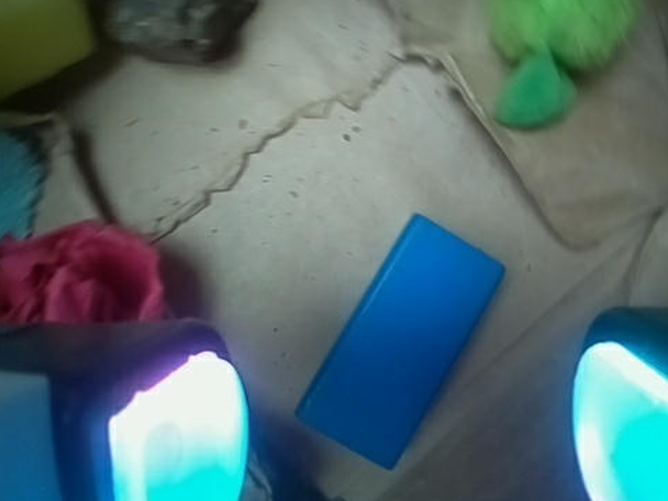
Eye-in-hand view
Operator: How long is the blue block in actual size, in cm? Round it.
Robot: approx. 6 centimeters
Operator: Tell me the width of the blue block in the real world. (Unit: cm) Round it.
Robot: approx. 3 centimeters
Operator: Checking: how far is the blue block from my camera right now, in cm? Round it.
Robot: approx. 13 centimeters
